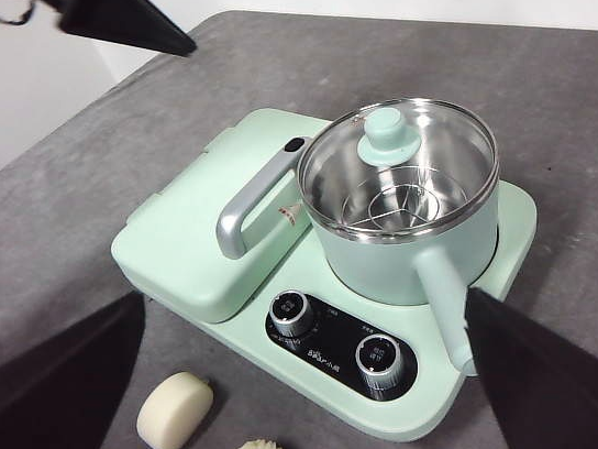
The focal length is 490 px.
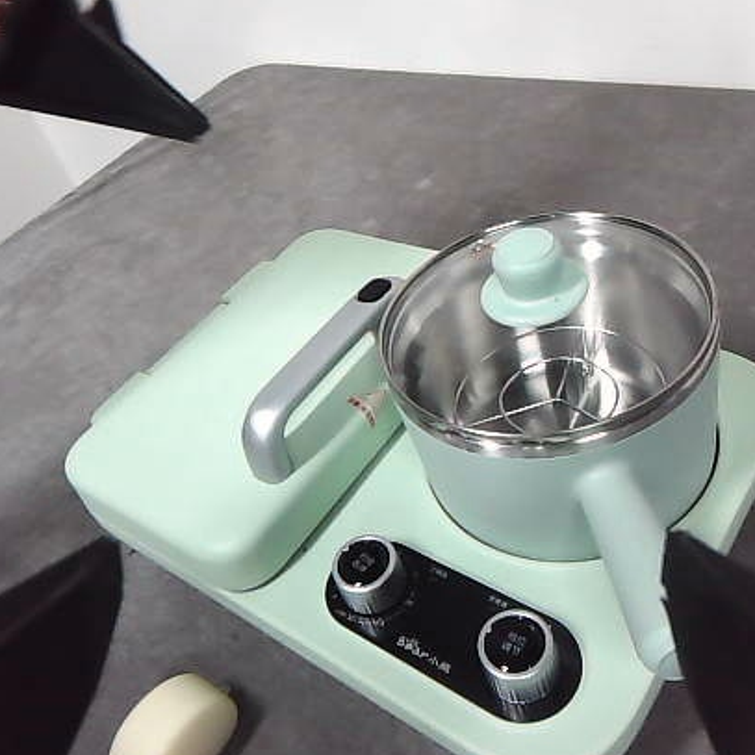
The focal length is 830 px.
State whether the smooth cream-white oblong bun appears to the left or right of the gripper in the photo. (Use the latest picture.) left
